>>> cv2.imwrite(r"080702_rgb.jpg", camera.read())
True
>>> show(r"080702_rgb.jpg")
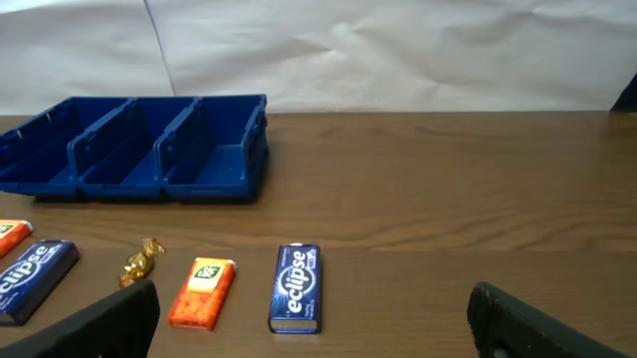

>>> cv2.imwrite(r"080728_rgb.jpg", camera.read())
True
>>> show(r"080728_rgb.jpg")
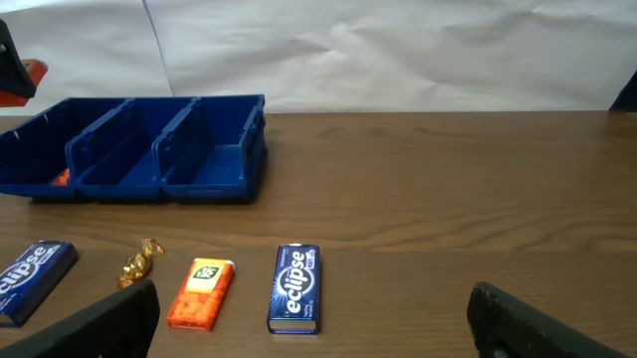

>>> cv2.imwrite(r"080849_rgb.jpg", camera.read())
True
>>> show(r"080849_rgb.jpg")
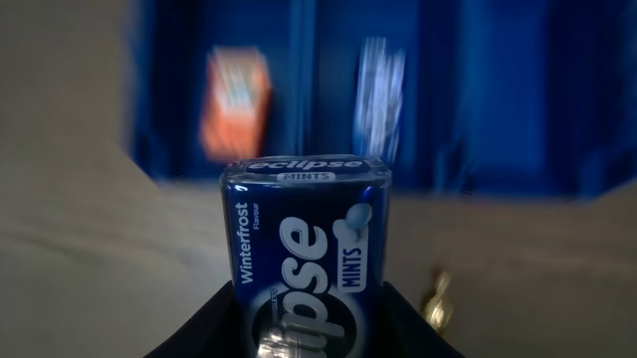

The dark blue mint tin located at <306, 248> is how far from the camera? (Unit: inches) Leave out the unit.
2.9
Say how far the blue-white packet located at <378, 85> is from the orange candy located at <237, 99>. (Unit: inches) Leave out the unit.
4.1
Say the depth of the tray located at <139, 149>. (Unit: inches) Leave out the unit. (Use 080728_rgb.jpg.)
18.8
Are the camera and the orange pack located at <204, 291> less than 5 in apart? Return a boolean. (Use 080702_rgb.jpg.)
False
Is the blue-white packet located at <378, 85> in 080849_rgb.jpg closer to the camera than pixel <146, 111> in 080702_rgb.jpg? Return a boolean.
True
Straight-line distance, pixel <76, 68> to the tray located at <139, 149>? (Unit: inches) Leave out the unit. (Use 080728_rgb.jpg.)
9.9
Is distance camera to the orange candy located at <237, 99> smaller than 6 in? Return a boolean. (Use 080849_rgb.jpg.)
False
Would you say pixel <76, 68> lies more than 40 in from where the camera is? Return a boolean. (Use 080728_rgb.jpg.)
False
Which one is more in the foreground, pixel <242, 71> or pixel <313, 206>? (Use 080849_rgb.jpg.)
pixel <313, 206>
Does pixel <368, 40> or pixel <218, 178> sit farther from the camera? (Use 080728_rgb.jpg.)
pixel <368, 40>
